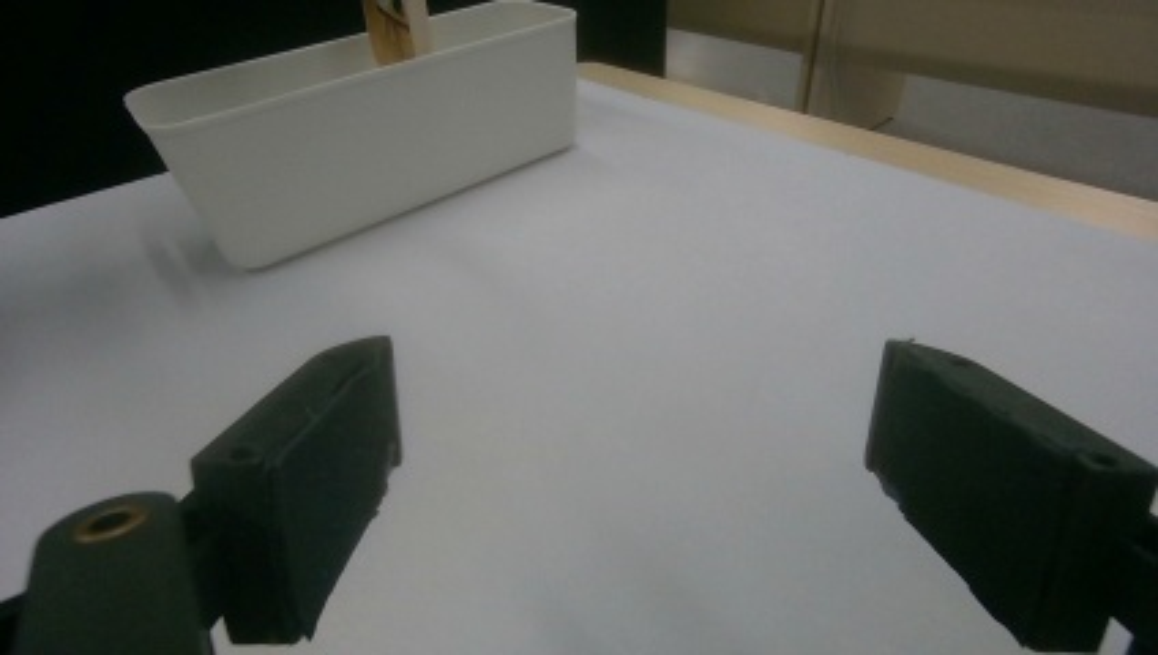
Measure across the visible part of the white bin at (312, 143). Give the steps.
Physical size ~ 25.8 cm
Edge pixels: (179, 182), (574, 87)
Size in pixels = sqrt((574 - 179)**2 + (182 - 87)**2) = 406 px
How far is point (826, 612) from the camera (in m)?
0.183
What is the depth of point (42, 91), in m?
0.513
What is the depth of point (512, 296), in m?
0.320
